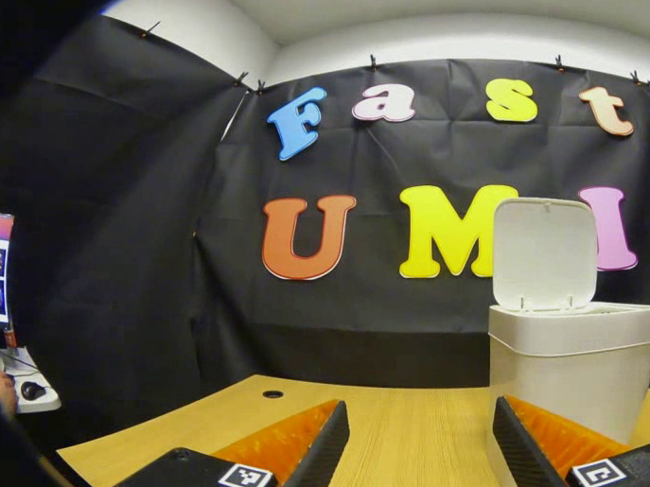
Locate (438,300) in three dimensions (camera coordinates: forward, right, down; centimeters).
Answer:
(72.8, 29.1, 16.7)

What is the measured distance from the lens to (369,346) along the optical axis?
74.0 cm

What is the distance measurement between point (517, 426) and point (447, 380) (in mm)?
694

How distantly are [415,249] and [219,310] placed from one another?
63.0 centimetres

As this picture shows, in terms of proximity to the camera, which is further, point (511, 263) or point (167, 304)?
point (167, 304)

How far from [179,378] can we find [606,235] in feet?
4.488

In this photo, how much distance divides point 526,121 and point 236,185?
1.010 meters

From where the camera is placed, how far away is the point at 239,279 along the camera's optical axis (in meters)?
0.886

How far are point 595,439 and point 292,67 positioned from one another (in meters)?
1.517

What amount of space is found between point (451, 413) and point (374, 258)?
0.495m

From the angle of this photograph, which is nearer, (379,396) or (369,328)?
(379,396)

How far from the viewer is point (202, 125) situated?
96.5 centimetres

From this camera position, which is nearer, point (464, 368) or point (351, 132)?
point (464, 368)

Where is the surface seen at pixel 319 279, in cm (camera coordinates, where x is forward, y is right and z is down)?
(83.8, -1.7, 11.1)

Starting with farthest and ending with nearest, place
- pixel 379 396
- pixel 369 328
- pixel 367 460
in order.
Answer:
pixel 369 328
pixel 379 396
pixel 367 460

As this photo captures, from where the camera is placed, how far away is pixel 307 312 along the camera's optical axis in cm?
81.4

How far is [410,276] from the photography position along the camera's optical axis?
0.777 metres

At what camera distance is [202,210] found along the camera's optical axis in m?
0.965

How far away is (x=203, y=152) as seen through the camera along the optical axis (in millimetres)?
979

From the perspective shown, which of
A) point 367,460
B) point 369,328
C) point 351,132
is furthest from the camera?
point 351,132

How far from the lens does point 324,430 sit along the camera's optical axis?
0.107 m

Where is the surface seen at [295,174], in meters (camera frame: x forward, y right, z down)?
(0.969, -0.106, -0.253)

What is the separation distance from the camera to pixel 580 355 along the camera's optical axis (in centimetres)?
17.8
